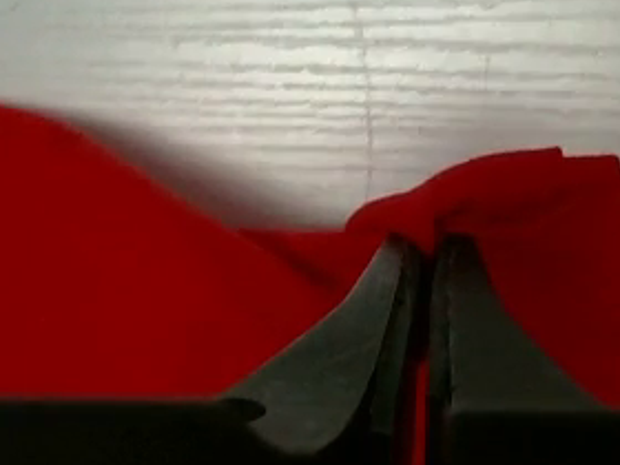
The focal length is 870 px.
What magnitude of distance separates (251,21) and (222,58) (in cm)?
1.2

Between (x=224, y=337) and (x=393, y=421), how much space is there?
0.153 metres

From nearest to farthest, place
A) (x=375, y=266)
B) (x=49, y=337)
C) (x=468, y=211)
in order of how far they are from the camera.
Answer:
(x=375, y=266) < (x=468, y=211) < (x=49, y=337)

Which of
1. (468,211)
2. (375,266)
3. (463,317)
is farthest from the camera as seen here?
(468,211)

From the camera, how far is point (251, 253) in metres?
0.221

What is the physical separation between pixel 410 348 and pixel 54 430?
0.203ft

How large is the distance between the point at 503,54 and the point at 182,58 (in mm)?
81

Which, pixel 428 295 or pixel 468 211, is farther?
pixel 468 211

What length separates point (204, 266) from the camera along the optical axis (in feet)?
0.741

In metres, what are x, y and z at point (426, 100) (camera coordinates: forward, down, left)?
(0.215, -0.033, -0.029)

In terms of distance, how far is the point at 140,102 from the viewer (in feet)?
0.747

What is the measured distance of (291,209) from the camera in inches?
8.82

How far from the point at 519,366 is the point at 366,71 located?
14.0cm

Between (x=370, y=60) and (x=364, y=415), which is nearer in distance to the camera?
(x=364, y=415)

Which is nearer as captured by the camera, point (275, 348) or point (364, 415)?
point (364, 415)

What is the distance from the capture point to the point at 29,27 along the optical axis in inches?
9.08

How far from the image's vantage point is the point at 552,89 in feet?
0.684

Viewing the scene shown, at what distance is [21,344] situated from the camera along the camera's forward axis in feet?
0.798

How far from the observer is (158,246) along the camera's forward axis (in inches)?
9.00

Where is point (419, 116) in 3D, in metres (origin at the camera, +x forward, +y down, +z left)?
(0.215, -0.029, -0.027)

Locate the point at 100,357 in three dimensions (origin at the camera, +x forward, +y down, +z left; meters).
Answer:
(0.238, 0.031, 0.052)

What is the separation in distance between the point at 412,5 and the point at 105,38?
78 millimetres

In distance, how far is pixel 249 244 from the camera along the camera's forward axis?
0.221 m
